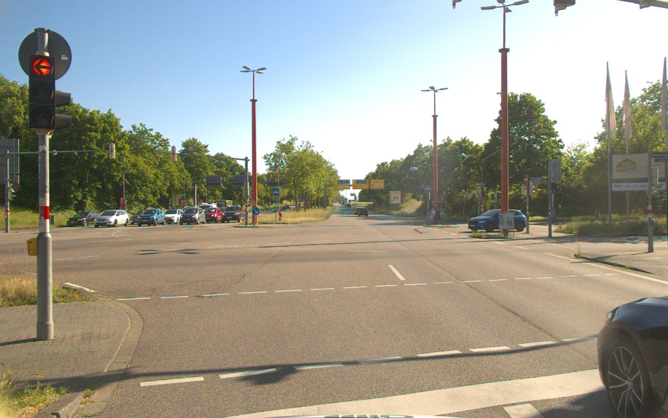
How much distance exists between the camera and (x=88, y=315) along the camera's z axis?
8168 mm

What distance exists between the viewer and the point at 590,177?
234 ft

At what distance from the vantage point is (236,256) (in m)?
17.7

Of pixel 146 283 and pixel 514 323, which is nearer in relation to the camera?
pixel 514 323

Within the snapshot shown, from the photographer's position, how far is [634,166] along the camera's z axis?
34672 mm

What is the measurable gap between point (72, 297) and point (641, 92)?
135 ft

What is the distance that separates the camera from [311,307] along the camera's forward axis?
901 centimetres

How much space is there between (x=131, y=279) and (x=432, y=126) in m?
45.8

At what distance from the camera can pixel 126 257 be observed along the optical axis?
17.2m

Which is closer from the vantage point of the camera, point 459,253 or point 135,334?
point 135,334

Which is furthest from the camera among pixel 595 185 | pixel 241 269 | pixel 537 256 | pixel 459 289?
pixel 595 185

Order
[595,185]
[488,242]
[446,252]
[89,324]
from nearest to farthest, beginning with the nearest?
[89,324]
[446,252]
[488,242]
[595,185]

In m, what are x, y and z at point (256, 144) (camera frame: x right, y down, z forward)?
(-7.05, -5.01, 47.99)

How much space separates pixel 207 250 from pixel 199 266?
5.44 m

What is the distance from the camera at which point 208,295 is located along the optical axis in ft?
33.3

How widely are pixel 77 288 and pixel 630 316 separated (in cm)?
882

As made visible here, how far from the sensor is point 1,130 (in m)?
74.4

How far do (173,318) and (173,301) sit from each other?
1.47 meters

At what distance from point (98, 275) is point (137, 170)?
221 ft

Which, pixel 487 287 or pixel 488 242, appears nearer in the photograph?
pixel 487 287

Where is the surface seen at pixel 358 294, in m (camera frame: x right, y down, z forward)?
(0.35, 1.54, 10.24)

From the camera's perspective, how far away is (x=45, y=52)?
21.8ft

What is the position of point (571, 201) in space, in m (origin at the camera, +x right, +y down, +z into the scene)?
(27.76, -0.47, 67.25)
